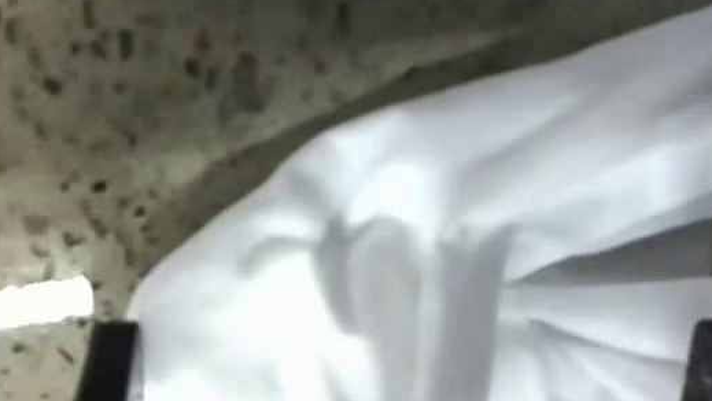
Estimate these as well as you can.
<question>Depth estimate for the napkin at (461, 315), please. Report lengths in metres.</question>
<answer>0.167 m</answer>
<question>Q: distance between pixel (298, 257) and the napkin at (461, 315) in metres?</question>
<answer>0.029 m</answer>
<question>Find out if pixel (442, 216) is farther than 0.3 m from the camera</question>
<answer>no</answer>
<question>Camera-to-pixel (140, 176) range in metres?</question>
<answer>0.157 m</answer>
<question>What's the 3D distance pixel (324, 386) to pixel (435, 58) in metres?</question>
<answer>0.056 m</answer>
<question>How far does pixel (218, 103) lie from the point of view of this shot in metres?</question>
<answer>0.156 m</answer>
